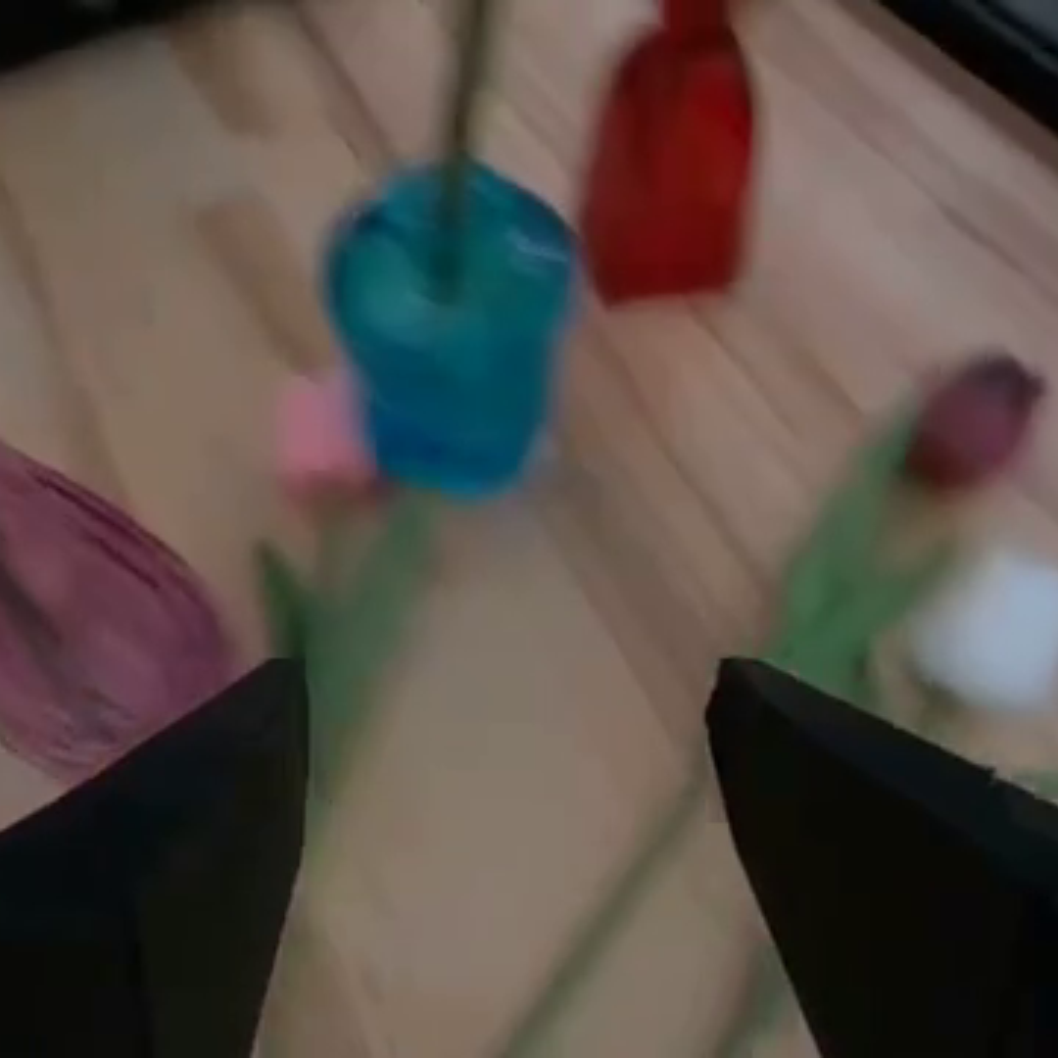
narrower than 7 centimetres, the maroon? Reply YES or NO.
YES.

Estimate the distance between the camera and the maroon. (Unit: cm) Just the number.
27.6

